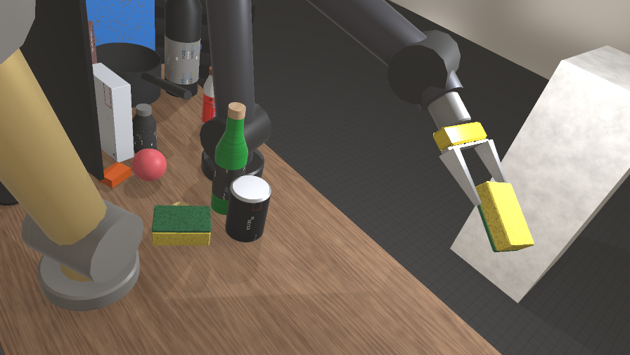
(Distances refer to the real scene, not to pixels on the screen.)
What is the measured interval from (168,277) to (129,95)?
1.205 ft

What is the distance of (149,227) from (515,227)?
636 millimetres

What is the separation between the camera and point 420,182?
8.577ft

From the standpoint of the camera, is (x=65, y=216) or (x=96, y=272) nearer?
(x=65, y=216)

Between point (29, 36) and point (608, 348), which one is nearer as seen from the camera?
point (29, 36)

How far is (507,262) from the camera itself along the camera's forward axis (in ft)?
6.547

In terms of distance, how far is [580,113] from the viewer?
1598 millimetres

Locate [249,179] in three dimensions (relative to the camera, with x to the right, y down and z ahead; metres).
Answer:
(-0.119, 0.004, 0.799)

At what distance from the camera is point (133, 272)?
0.686 m

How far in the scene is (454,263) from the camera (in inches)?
84.14

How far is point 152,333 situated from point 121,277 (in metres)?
0.100

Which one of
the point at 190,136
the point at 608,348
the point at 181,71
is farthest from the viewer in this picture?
the point at 608,348

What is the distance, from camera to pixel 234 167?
79.9 cm

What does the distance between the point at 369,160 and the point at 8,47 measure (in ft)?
7.865

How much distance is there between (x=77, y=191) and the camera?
0.530 metres

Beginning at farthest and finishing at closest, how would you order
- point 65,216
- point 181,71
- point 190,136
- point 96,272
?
point 181,71 → point 190,136 → point 96,272 → point 65,216

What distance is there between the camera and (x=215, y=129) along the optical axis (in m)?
0.872

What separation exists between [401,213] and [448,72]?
1679 mm

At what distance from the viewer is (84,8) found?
0.527m

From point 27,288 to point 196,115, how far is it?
1.912 ft

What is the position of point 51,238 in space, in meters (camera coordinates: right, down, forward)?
(-0.352, 0.081, 0.584)

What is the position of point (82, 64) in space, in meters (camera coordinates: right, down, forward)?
(-0.304, -0.148, 0.571)
